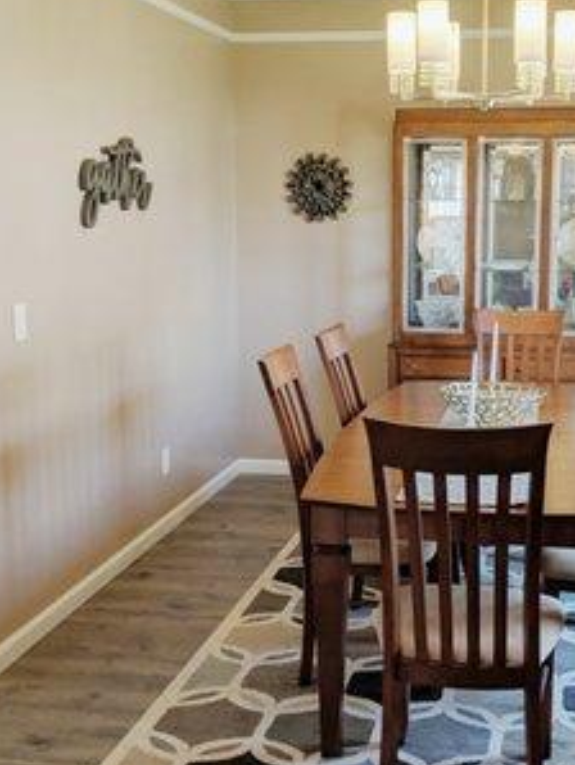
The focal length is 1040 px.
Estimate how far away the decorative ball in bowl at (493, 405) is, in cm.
377.0
